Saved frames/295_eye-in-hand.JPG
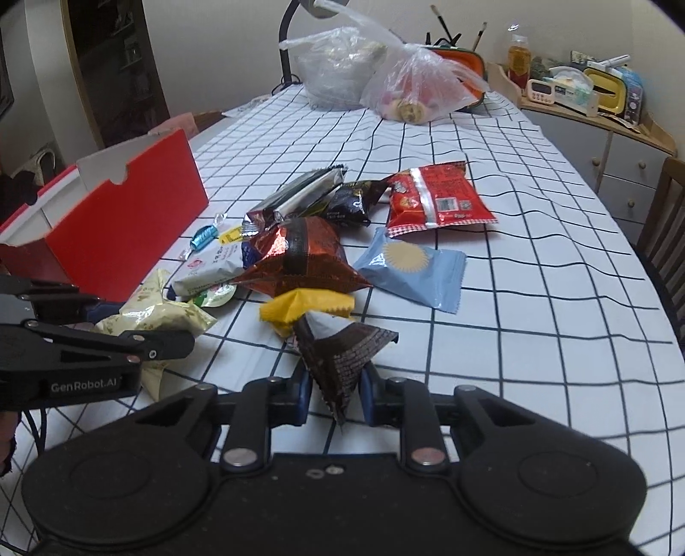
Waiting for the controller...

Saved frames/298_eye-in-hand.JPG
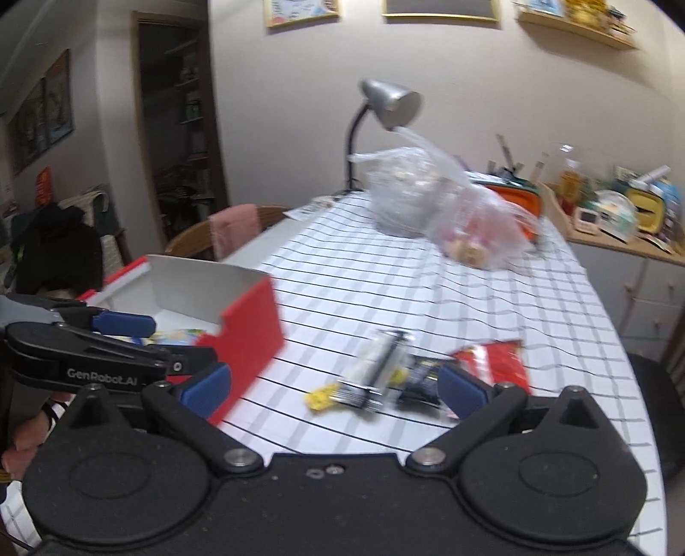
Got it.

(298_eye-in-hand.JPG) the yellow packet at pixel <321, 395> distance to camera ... 0.333 meters
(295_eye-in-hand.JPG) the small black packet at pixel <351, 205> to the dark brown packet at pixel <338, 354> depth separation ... 0.151 meters
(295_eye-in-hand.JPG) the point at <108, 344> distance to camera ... 0.123 meters
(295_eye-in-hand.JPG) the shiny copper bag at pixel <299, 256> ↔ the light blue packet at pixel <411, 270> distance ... 0.081 meters
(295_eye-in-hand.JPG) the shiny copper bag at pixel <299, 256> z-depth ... 0.200 meters
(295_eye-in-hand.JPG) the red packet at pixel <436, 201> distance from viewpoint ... 0.272 meters
